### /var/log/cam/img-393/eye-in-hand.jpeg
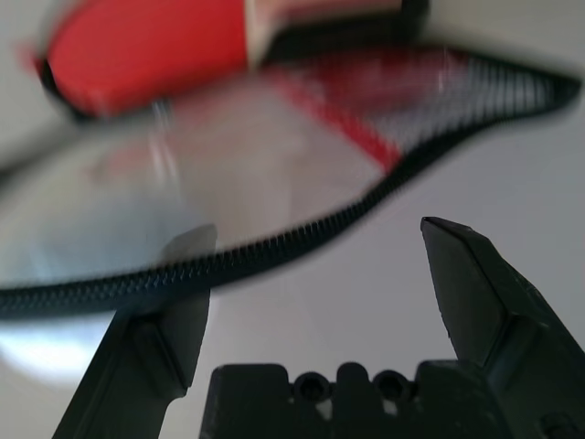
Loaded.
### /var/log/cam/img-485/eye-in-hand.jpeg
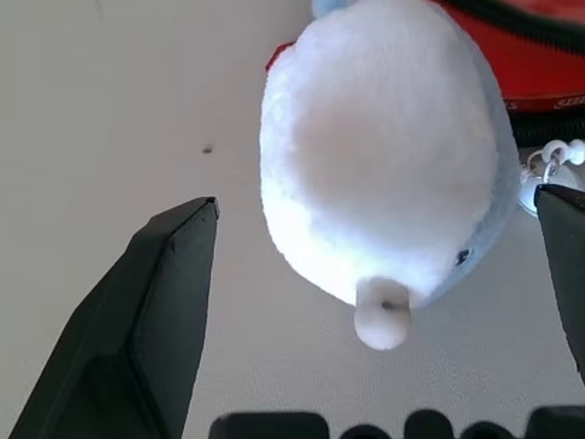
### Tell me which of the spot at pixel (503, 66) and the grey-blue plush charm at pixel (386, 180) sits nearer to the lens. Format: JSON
{"answer": "grey-blue plush charm at pixel (386, 180)"}

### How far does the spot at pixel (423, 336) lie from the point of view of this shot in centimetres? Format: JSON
{"answer_cm": 16.7}

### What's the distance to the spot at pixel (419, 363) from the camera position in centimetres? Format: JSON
{"answer_cm": 16.3}

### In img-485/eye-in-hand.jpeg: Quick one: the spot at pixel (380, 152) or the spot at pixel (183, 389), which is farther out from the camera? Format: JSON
{"answer": "spot at pixel (380, 152)"}

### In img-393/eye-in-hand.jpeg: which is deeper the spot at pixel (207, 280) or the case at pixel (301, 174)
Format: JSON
{"answer": "case at pixel (301, 174)"}

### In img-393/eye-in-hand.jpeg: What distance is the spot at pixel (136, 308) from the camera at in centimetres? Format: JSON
{"answer_cm": 8.1}

